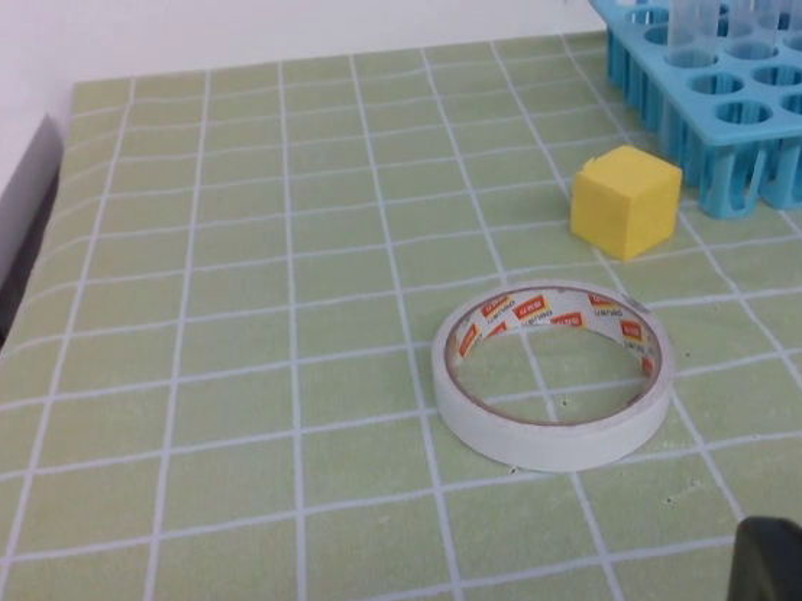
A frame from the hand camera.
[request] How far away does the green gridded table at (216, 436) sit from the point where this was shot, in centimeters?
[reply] About 33.6cm.
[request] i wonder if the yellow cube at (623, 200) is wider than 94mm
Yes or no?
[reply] no
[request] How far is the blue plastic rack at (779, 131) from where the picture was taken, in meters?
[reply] Looks like 0.399m.
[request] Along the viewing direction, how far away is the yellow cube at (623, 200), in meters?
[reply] About 0.394m.
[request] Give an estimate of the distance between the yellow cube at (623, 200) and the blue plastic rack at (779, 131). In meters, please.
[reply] Around 0.077m, point to point.
